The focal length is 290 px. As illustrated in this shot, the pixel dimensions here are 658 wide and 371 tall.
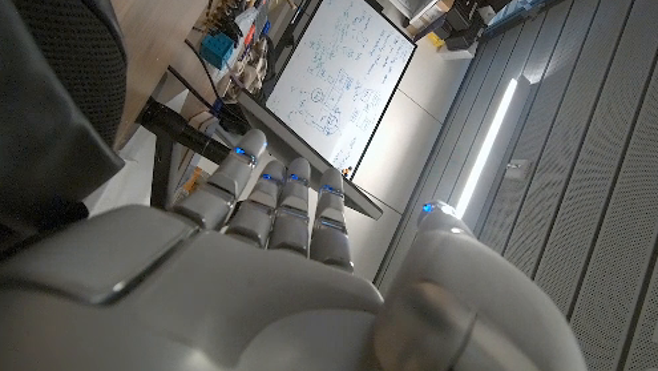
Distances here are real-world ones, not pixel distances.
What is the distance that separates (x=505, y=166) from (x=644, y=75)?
75.6cm

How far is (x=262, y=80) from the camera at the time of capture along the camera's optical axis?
1.606 metres

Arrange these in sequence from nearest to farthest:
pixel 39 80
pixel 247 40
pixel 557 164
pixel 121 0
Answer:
pixel 39 80, pixel 121 0, pixel 247 40, pixel 557 164

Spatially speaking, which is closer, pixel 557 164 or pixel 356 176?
pixel 557 164

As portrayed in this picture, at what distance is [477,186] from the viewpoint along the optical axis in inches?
73.00

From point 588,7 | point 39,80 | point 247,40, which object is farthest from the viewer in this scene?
point 588,7

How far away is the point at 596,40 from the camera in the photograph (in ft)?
5.547

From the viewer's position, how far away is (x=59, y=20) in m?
0.142

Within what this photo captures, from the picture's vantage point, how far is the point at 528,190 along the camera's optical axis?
1.623 metres

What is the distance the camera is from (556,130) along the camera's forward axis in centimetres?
165.1

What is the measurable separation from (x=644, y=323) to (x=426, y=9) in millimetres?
2148

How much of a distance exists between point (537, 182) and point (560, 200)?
0.584 feet

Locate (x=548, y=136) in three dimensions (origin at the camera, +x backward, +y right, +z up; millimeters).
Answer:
(-1687, 1328, 276)

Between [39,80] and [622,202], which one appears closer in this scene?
[39,80]

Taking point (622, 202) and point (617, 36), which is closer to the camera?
point (622, 202)

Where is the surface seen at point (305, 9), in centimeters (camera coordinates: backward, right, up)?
(-210.4, -16.4, 116.7)

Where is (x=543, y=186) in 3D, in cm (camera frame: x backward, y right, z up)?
(-155.9, 119.2, -0.6)

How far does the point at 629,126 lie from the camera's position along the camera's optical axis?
1.310 meters

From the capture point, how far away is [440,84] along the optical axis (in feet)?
8.968

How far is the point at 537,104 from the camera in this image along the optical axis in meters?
1.866

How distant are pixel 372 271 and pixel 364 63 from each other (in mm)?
1582

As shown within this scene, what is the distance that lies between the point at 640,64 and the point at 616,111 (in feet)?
0.864

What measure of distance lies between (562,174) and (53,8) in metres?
1.927
